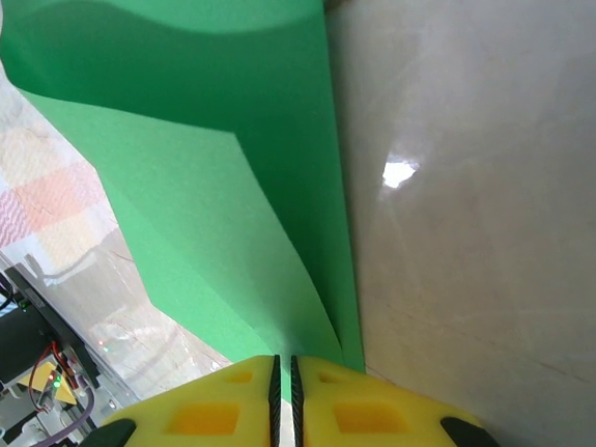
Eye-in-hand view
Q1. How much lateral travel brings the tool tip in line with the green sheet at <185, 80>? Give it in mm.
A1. left 18 millimetres

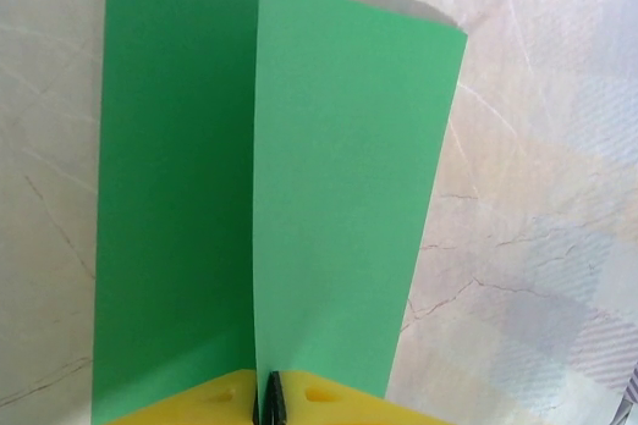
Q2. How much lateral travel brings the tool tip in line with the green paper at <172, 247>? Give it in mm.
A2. left 18 millimetres

